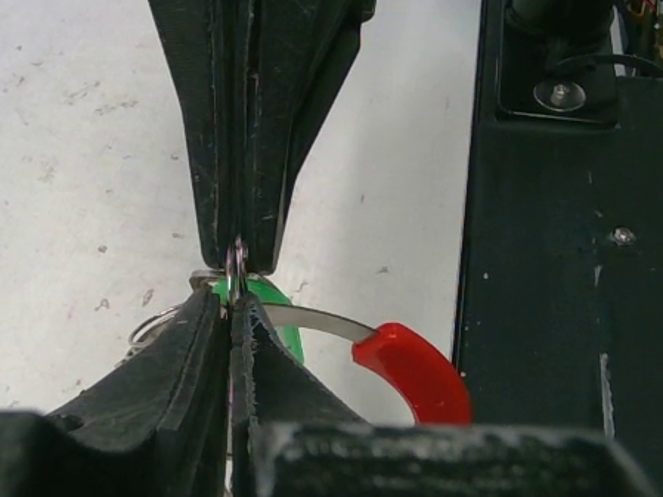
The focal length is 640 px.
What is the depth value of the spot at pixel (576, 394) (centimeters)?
30 cm
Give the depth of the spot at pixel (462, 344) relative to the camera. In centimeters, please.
32 cm
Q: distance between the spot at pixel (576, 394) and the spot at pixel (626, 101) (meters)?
0.21 m
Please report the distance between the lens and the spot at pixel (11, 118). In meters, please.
0.41 m
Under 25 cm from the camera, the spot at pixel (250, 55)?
yep
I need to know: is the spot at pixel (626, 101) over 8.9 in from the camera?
yep
